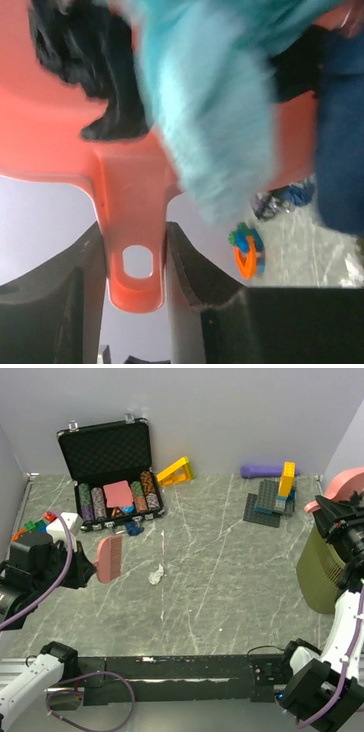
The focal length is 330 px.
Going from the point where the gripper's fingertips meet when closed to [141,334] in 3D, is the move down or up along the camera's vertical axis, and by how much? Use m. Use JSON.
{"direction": "down", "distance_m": 0.420}

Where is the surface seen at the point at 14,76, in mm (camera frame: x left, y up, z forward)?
(61, 38, 113)

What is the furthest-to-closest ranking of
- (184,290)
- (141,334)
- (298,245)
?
(141,334) > (298,245) > (184,290)

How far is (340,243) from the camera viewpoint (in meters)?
0.595

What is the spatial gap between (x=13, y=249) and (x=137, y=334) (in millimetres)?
482

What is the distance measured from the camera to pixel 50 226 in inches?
41.73

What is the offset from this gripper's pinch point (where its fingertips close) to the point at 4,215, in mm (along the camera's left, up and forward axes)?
(579, -96, 904)

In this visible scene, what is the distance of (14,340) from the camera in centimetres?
4.8

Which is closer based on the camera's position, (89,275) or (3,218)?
(89,275)

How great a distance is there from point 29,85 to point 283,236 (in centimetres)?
76.1

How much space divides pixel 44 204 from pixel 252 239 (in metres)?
0.681

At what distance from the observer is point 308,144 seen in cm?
11.1

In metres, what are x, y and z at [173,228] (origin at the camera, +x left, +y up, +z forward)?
(0.004, -0.017, 0.123)

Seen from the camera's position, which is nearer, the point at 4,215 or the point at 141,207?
the point at 141,207

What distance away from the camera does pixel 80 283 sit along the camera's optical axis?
0.253 feet

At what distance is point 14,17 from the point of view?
106 mm

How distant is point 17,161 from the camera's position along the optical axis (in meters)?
0.105

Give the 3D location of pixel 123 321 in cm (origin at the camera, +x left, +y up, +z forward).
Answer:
(17.2, -40.4, 94.2)

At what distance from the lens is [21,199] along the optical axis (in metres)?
1.075

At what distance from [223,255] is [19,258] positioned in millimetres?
654

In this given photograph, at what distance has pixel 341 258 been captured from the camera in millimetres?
591

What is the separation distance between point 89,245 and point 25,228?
3.523 feet

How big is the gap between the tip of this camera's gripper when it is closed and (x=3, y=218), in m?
1.077

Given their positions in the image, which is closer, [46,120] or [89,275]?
[89,275]

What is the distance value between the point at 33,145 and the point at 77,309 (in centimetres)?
6.1

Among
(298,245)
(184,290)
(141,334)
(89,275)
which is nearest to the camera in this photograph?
(184,290)

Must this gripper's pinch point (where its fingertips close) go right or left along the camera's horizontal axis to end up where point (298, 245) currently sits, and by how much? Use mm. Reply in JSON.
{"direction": "right", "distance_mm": 268}
